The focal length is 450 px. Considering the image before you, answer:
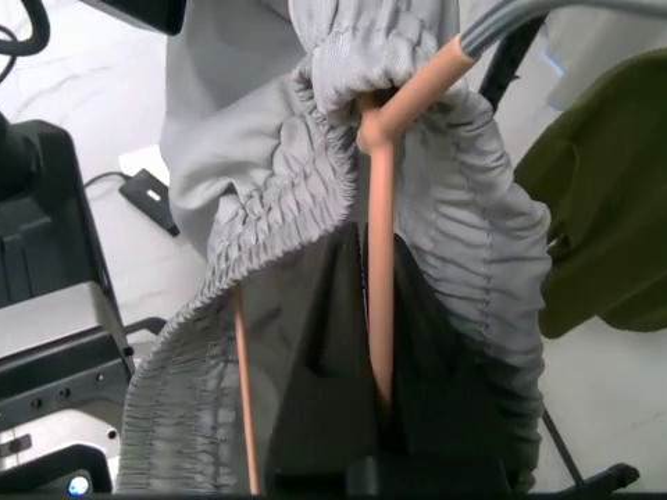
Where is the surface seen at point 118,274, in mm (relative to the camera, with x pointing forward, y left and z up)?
(1174, 570, -64)

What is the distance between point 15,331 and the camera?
1.355ft

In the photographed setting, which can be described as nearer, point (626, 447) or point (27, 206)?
point (27, 206)

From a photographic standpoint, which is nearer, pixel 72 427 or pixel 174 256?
pixel 72 427

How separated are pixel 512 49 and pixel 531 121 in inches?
33.87

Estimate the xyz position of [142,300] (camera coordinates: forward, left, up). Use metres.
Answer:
(1.154, 0.497, -0.131)

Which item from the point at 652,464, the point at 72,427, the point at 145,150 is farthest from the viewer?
the point at 145,150

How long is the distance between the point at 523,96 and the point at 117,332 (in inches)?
56.57

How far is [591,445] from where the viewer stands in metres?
1.04

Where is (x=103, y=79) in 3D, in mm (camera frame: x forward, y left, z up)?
(1398, 731, 543)

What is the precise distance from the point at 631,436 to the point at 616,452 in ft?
0.18

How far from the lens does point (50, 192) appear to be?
1.546 ft

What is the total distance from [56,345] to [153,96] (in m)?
1.17

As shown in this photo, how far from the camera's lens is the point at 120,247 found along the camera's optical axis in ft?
3.95

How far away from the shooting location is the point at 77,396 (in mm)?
420

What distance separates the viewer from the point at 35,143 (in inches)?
19.09

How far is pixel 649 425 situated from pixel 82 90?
181.6 cm

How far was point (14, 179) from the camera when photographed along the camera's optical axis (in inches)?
17.70

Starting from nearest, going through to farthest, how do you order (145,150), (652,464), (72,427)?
(72,427)
(652,464)
(145,150)

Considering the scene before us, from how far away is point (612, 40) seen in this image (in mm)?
1178

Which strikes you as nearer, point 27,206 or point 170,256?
point 27,206

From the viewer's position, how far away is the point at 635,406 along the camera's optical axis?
3.517ft
